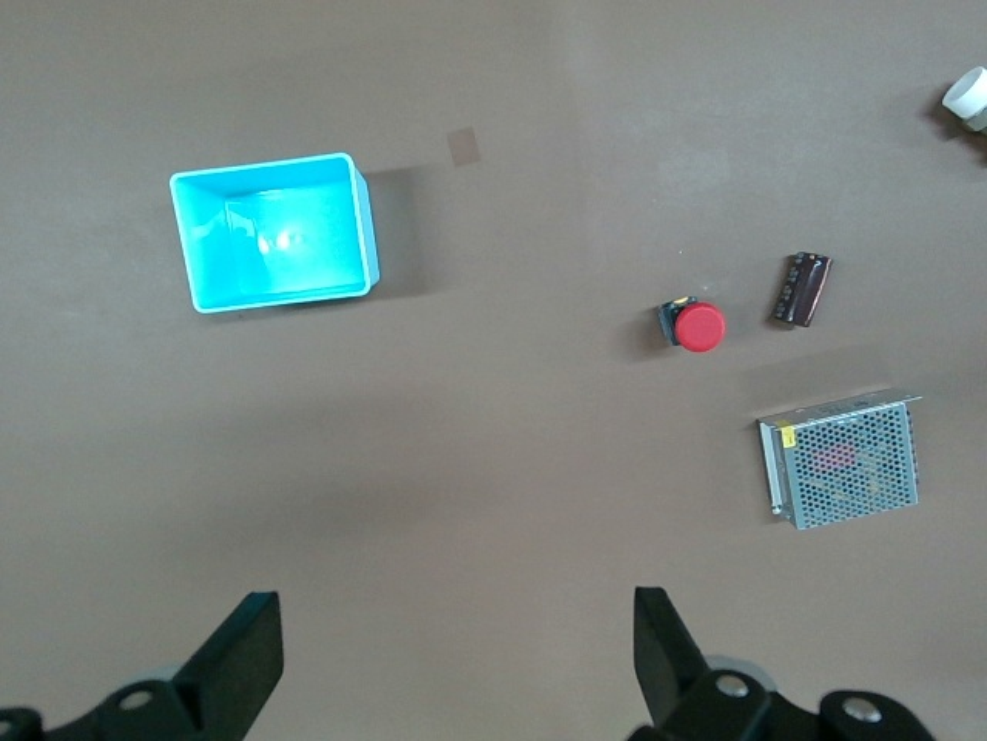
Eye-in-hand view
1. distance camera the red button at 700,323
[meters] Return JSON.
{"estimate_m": 0.464}
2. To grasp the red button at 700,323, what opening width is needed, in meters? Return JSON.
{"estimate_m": 0.040}
